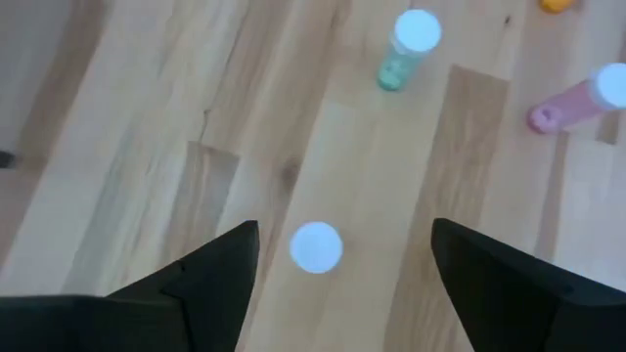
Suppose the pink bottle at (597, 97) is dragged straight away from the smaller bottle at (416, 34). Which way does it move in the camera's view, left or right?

right

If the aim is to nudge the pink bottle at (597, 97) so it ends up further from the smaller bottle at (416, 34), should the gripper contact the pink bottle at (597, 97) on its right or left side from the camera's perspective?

left

